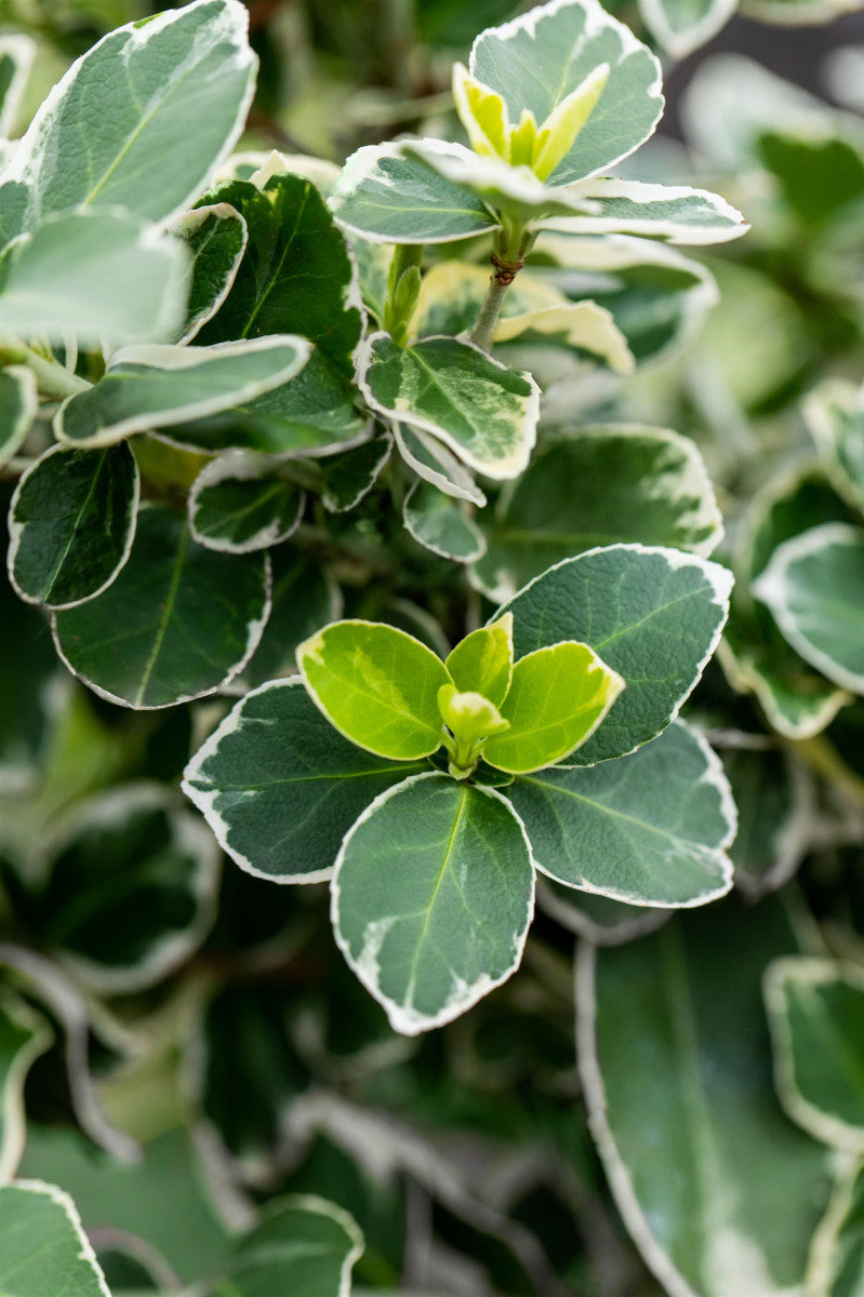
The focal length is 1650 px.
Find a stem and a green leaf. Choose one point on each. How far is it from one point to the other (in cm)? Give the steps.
Stem: at (501, 281), depth ≈ 27.2 cm
Green leaf: at (433, 897), depth ≈ 25.4 cm
Gap across the image ≈ 9.9 cm
Depth gap = 27.2 - 25.4 = 1.8 cm
Distance = sqrt(gap across the image^2 + depth gap^2) = sqrt(9.9^2 + 1.8^2) = 10.1 cm
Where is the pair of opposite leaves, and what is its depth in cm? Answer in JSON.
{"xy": [459, 695], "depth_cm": 25.9}
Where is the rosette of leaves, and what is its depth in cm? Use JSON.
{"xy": [482, 774], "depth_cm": 27.7}
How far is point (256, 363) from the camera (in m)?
0.24
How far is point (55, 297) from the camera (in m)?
0.23
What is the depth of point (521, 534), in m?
0.32
